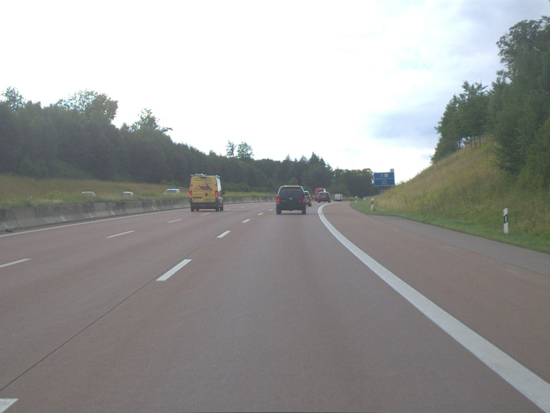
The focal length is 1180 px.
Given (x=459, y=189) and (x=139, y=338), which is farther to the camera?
(x=459, y=189)

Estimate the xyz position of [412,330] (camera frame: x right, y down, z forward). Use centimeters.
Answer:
(148, 133, 1272)

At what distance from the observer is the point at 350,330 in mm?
12743

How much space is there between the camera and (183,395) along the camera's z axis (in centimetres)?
868

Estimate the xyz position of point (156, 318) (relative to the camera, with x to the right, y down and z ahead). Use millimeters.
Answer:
(-1391, 1301, 13804)

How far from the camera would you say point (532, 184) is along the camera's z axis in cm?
5737

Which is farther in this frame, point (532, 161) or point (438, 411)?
point (532, 161)

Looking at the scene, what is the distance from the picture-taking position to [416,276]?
20452 millimetres

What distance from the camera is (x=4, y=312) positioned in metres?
14.5

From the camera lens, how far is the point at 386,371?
9.93m

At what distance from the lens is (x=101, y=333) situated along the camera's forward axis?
1236 centimetres

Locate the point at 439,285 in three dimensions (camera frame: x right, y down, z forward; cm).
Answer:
(262, 125, 1875)

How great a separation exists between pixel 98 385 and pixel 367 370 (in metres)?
2.32

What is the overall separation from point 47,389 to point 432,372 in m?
3.23

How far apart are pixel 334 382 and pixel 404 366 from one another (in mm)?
1088

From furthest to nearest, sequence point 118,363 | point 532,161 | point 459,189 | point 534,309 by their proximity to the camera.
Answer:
point 459,189 → point 532,161 → point 534,309 → point 118,363

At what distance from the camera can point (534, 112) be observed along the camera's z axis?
2434 inches

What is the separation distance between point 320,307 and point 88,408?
7.22 metres

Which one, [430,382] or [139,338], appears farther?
[139,338]

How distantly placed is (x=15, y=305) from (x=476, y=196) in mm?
51987

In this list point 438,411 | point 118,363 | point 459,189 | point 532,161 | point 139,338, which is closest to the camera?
point 438,411

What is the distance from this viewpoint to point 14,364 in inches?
400

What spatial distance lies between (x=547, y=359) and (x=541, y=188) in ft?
150
